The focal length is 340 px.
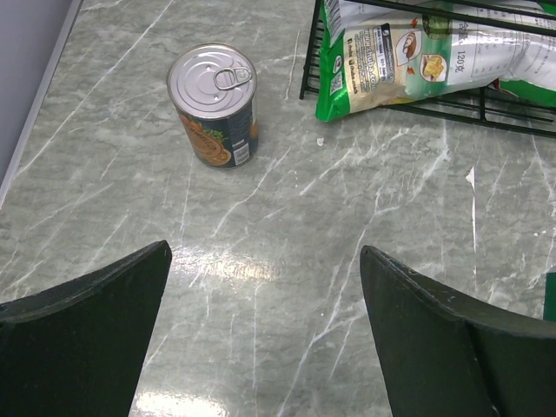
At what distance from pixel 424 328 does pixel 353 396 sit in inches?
10.97

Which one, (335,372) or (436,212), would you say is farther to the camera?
(436,212)

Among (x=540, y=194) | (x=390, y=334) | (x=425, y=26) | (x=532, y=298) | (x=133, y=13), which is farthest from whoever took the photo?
(x=133, y=13)

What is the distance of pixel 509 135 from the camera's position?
0.402 meters

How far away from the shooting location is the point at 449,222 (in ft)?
1.209

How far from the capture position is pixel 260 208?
0.365 metres

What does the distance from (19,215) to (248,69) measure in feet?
0.930

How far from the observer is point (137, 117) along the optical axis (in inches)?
15.31

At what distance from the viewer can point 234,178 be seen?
37.3 centimetres

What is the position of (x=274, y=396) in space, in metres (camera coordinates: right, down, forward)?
(-0.002, 0.174, 0.315)

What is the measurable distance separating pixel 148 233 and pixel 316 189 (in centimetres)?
18.4

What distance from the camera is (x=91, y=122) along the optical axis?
0.385 meters

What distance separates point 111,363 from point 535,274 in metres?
0.413

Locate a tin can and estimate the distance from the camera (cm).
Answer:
(214, 105), 27.8 cm

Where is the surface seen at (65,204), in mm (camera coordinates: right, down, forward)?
(-224, -6, 358)

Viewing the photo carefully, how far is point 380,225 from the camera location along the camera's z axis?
1.197 feet

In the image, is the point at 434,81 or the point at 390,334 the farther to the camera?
the point at 434,81

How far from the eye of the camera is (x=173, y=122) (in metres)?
0.389
